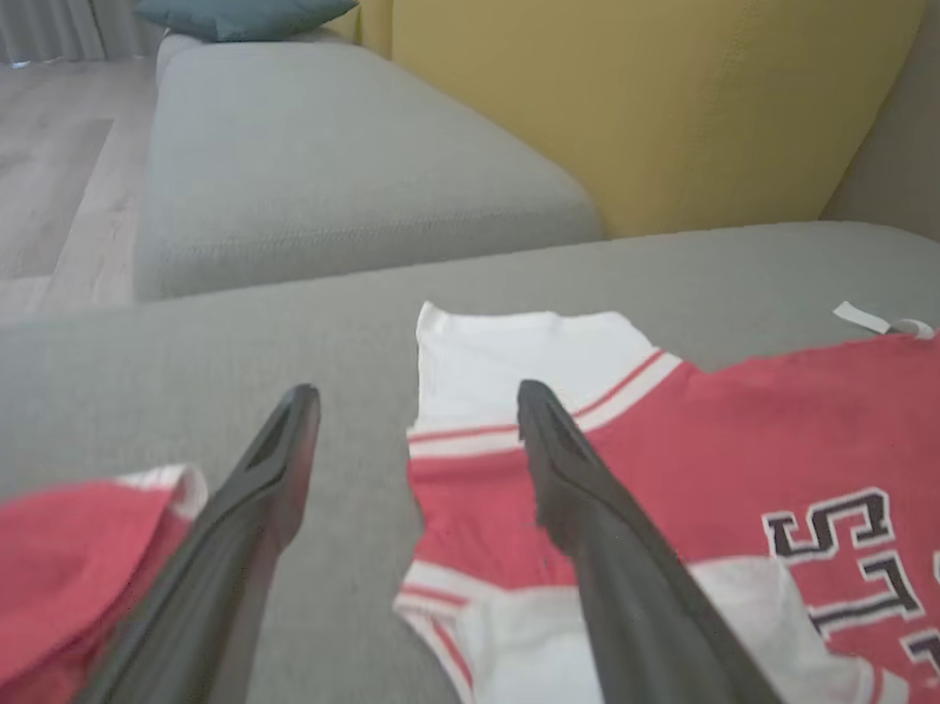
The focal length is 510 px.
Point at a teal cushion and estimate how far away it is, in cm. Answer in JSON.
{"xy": [244, 4], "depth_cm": 132.0}
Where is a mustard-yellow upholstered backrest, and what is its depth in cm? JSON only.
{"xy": [630, 87], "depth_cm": 61.6}
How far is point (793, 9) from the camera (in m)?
0.48
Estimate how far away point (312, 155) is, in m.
0.61
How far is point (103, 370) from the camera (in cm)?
28.8
